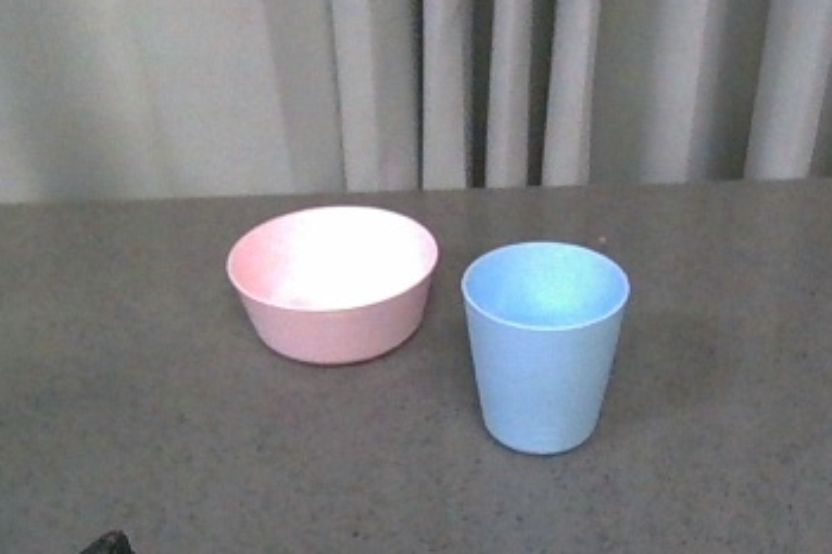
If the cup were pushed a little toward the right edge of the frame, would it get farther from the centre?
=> Yes.
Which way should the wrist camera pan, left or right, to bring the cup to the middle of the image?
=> Right.
